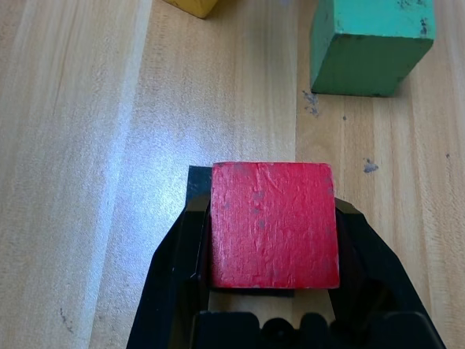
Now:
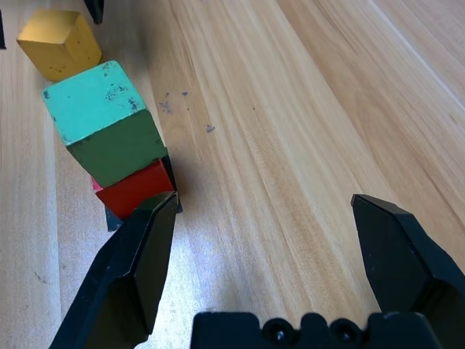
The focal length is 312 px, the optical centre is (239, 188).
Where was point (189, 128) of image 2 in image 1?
[338, 152]
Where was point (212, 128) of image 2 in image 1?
[374, 168]
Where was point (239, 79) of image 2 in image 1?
[437, 92]
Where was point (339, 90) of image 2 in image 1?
out of view
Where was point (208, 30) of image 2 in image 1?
out of view
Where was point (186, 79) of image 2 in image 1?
hidden
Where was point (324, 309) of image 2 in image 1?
out of view
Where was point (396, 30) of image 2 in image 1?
out of view
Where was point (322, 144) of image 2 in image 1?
out of view
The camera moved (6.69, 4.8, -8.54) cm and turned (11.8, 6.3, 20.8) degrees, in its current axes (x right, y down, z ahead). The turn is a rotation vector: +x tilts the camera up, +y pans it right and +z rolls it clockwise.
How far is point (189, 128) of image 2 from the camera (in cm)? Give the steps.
In image 1: (338, 152)
Lens distortion: small
Without the rotation = (338, 152) rotated by (-11.8, -6.3, -20.8) degrees = (294, 190)
Parallax in x = 294 − 189 = 105 px
Pixels from centre = 294 − 239 = 55 px
Depth = (focal length × move right − pixels from centre × move ahead) ÷ parallax = (312 × 6.69 − 55 × (-8.54)) ÷ 105 = (2087.28 − (-469.7)) ÷ 105 = 2556.98 ÷ 105 = 24.4 cm
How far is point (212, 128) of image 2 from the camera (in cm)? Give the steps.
In image 1: (374, 168)
Lens distortion: small
Without the rotation = (374, 168) rotated by (-11.8, -6.3, -20.8) degrees = (331, 192)
Parallax in x = 331 − 212 = 119 px
Pixels from centre = 331 − 239 = 92 px
Depth = (focal length × move right − pixels from centre × move ahead) ÷ parallax = (312 × 6.69 − 92 × (-8.54)) ÷ 119 = (2087.28 − (-785.68)) ÷ 119 = 2872.96 ÷ 119 = 24.1 cm
